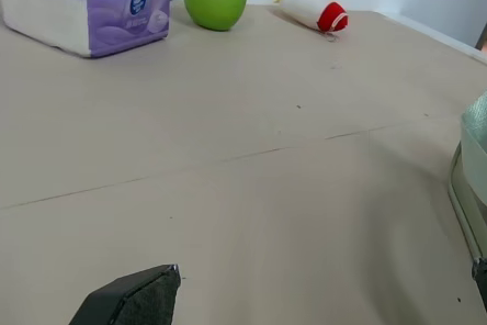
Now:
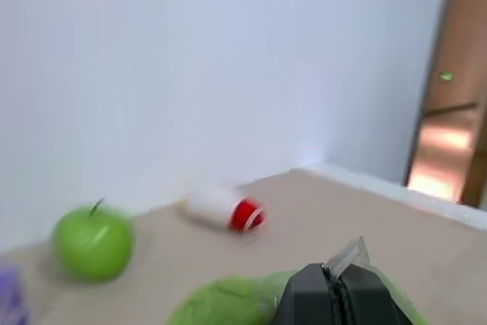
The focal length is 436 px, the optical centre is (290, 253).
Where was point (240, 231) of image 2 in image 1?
[326, 31]
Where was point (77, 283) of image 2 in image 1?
[196, 27]
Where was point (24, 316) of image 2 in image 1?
[168, 24]
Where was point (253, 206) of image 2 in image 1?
[340, 10]
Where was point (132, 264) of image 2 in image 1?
[237, 28]
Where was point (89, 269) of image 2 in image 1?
[212, 11]
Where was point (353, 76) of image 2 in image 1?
out of view
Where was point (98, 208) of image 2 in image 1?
out of view
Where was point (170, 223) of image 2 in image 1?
[265, 15]
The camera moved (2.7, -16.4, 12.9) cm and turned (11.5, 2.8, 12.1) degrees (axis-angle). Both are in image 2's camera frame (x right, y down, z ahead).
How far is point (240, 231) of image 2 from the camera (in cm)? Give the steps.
In image 1: (326, 31)
Lens distortion: small
Corrected for the turn = (326, 31) rotated by (-11.5, -2.8, -12.1) degrees = (268, 132)
Shift in y = 132 - 231 = -99 px
Pixels from centre = 132 - 253 = -121 px
Depth = (focal length * move down - pixels from centre * move ahead) / shift = (436 * (-16.4) - (-121) * 12.9) / (-99) = (-7150.4 - (-1560.9)) / (-99) = -5589.5 / (-99) = 56.5 cm
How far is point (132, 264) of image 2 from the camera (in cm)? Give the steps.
In image 1: (237, 28)
Lens distortion: small
Corrected for the turn = (237, 28) rotated by (-11.5, -2.8, -12.1) degrees = (186, 144)
Shift in y = 144 - 264 = -120 px
Pixels from centre = 144 - 253 = -109 px
Depth = (focal length * move down - pixels from centre * move ahead) / shift = (436 * (-16.4) - (-109) * 12.9) / (-120) = (-7150.4 - (-1406.1)) / (-120) = -5744.3 / (-120) = 47.9 cm
